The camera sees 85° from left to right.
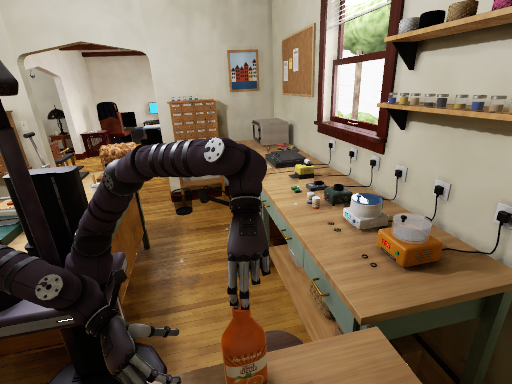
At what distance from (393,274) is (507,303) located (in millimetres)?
415

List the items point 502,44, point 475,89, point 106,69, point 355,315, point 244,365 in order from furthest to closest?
point 106,69, point 475,89, point 502,44, point 355,315, point 244,365

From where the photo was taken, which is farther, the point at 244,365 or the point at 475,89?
the point at 475,89

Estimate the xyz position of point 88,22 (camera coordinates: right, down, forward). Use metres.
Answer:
(-1.870, -1.892, 3.112)

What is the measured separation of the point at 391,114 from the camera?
1.471 meters

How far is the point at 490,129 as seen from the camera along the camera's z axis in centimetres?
108.5

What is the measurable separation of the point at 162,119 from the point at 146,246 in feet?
5.545

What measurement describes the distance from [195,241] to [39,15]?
2.954 m

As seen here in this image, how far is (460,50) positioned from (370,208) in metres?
0.754

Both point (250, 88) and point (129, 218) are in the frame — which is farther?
point (250, 88)

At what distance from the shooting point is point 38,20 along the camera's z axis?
3011 millimetres

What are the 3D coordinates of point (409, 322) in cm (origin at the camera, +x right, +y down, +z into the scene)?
(55.4, 47.1, 100.6)

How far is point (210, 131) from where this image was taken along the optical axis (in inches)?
140.92

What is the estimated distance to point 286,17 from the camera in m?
3.020

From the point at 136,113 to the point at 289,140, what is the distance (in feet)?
22.163

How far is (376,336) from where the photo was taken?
0.791 m

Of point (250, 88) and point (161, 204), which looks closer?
point (250, 88)

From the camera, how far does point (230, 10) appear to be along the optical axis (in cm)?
337.4

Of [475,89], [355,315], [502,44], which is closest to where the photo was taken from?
[355,315]

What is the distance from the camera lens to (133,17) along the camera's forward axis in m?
3.187

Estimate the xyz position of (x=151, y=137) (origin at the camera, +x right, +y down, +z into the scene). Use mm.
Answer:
(-2115, -1103, 5641)

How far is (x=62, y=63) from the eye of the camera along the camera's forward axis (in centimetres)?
635.0

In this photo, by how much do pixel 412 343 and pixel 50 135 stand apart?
842.8 cm
